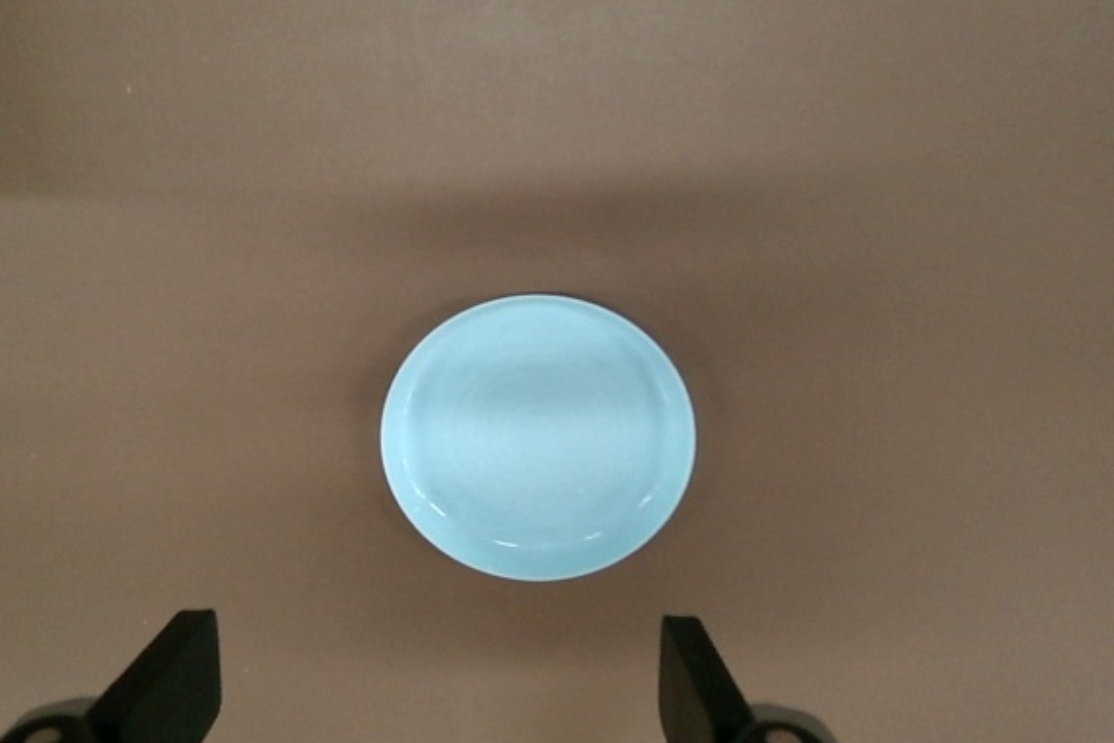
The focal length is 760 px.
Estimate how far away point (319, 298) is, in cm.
44.2
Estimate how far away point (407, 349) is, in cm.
45.0
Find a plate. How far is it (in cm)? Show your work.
Pixel: (537, 426)
Edge pixels: (432, 332), (643, 543)
Apparent size = √((643 - 432)² + (543 - 332)²) = 298 px
Actual size ≈ 18.4 cm
Depth = focal length × actual size / apparent size = 760 × 18.4 / 298 = 46.9 cm
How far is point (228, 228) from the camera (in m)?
0.431
